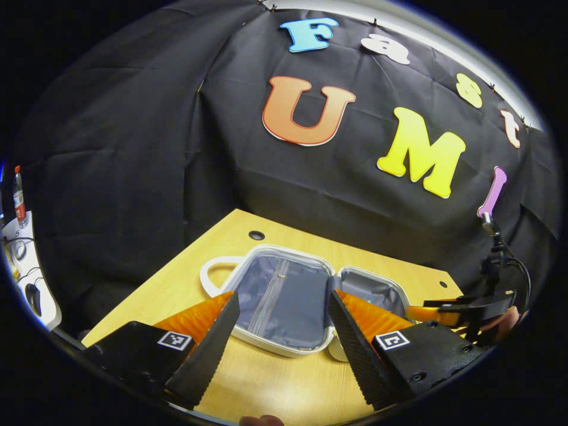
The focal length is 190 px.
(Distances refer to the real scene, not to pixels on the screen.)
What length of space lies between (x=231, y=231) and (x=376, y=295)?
46.5 centimetres

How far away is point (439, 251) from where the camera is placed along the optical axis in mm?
609

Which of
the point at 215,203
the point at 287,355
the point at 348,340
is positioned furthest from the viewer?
the point at 215,203

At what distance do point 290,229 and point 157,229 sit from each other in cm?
51.6

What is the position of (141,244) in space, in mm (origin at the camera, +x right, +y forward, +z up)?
(-561, 572, -139)

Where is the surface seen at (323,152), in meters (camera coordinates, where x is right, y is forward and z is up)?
(0.128, 0.567, 0.223)

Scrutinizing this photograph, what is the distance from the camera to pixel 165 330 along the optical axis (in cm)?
6.4

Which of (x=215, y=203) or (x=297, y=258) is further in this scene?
(x=215, y=203)

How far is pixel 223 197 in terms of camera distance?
678mm

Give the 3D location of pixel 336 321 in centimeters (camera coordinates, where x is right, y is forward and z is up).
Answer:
(3.8, 11.1, -8.9)

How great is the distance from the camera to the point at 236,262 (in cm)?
37.6

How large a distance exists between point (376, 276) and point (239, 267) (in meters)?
0.334

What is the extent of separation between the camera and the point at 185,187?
2.089 ft

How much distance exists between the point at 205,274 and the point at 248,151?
46.9cm

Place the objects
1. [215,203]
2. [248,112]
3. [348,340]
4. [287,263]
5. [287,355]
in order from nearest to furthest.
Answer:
[348,340] → [287,355] → [287,263] → [248,112] → [215,203]

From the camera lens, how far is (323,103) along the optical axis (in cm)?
50.8

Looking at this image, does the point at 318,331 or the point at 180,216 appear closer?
the point at 318,331

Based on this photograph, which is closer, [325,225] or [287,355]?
[287,355]

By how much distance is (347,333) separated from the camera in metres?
0.087

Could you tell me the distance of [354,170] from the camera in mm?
571

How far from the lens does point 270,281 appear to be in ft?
1.121

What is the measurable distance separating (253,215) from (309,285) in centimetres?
39.4

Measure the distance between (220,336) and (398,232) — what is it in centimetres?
71.5
